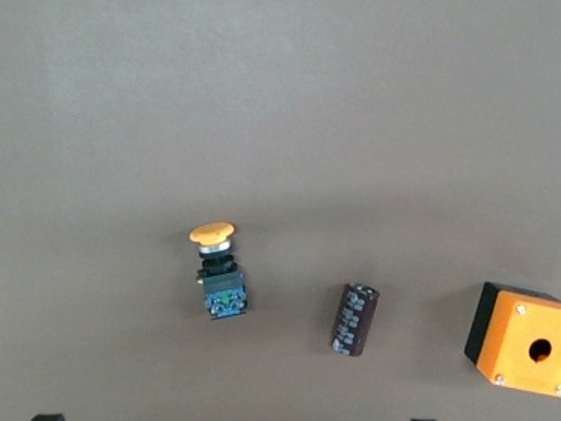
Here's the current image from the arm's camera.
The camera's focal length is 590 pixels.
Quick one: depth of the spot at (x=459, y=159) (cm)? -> 53.3 cm
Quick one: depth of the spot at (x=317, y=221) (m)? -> 0.533 m
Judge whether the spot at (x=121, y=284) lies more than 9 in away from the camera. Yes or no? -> yes
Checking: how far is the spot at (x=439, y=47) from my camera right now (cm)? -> 51.5 cm
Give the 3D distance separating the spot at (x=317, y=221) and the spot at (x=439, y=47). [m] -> 0.187 m
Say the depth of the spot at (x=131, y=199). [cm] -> 51.7 cm
